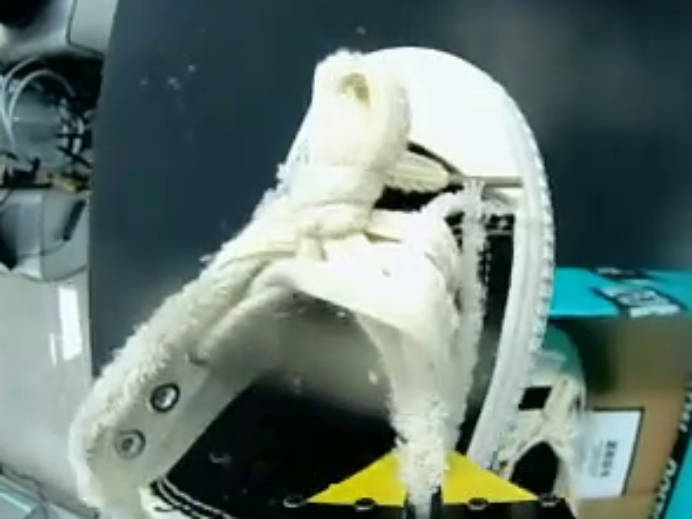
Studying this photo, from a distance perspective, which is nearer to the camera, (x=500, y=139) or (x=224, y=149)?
(x=500, y=139)

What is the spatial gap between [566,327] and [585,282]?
0.295 feet

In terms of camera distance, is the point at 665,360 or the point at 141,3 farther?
the point at 141,3

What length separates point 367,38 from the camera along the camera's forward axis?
0.433m

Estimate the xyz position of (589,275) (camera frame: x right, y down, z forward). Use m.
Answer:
(0.206, 0.013, 0.385)

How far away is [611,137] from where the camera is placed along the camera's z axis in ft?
1.321

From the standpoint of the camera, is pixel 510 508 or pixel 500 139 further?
pixel 500 139

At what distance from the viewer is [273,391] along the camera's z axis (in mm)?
141

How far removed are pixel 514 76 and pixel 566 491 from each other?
0.377 metres

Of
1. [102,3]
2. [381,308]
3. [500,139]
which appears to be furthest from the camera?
[102,3]

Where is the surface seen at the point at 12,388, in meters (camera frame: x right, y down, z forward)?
(-1.299, 0.464, 1.542)

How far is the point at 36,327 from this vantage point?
1463mm

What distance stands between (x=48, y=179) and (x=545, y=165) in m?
1.170

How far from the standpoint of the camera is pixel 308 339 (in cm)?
13.7

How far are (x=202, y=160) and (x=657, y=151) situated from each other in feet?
1.459

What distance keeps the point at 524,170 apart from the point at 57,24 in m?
1.265

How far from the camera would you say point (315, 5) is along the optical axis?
0.437 meters

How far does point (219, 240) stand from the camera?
485 millimetres

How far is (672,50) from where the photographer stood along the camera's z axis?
37.6cm

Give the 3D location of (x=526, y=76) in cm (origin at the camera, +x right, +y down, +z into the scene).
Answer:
(16.0, -17.0, 41.1)

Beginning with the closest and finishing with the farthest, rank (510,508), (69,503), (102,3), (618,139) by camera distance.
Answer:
(510,508)
(618,139)
(102,3)
(69,503)

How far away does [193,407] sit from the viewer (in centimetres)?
13.3

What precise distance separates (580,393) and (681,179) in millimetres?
231
